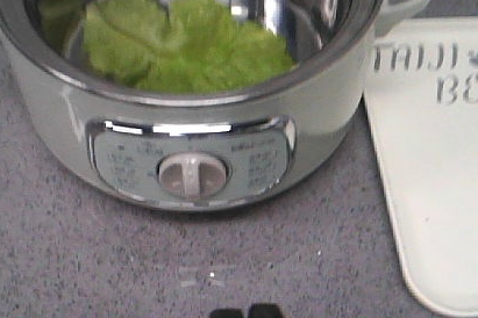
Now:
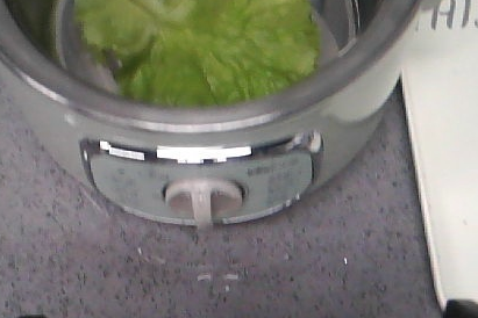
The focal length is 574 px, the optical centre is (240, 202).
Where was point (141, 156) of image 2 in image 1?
[139, 131]
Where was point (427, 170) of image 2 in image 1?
[391, 176]
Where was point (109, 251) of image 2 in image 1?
[103, 242]
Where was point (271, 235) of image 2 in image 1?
[253, 229]
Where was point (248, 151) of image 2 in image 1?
[231, 128]
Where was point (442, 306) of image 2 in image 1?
[409, 288]
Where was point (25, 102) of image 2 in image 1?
[40, 89]
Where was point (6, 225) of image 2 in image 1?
[9, 222]
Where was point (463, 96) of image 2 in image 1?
[421, 117]
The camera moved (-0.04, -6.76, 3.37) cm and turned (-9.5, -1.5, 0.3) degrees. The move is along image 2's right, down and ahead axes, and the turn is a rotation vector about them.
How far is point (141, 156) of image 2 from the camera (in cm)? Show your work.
In image 1: (139, 131)
Lens distortion: small
Corrected for the turn = (139, 131) rotated by (9.5, 1.5, -0.3) degrees = (151, 32)
Disparity in y = 32 - 156 = -124 px
Pixels from centre = 32 - 202 = -170 px
Depth = (focal length * move down - pixels from centre * move ahead) / disparity = (574 * (-6.76) - (-170) * 3.37) / (-124) = (-3880.24 - (-572.9)) / (-124) = -3307.34 / (-124) = 26.7 cm
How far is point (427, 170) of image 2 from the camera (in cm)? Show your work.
In image 1: (391, 176)
Lens distortion: small
Corrected for the turn = (391, 176) rotated by (9.5, 1.5, -0.3) degrees = (410, 78)
Disparity in y = 78 - 170 = -92 px
Pixels from centre = 78 - 202 = -124 px
Depth = (focal length * move down - pixels from centre * move ahead) / disparity = (574 * (-6.76) - (-124) * 3.37) / (-92) = (-3880.24 - (-417.88)) / (-92) = -3462.36 / (-92) = 37.6 cm
